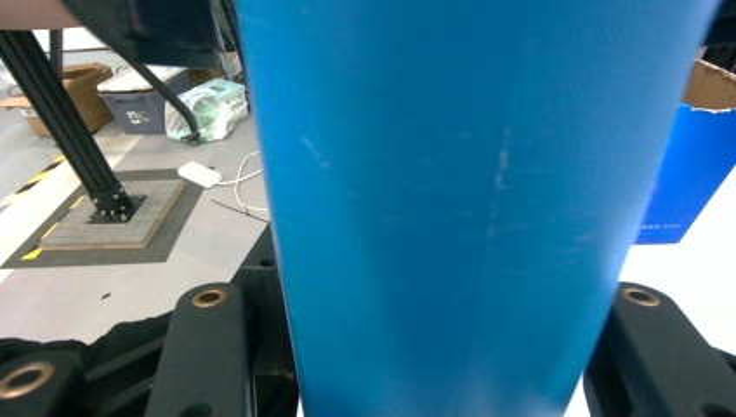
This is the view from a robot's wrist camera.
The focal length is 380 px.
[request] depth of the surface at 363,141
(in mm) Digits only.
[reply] 43
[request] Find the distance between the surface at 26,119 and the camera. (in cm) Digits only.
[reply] 247.5
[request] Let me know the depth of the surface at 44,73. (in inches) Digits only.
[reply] 46.7
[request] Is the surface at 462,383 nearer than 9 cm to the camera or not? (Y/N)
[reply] Y
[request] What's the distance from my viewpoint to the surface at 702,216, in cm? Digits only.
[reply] 43.4
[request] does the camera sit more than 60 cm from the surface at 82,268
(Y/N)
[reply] Y
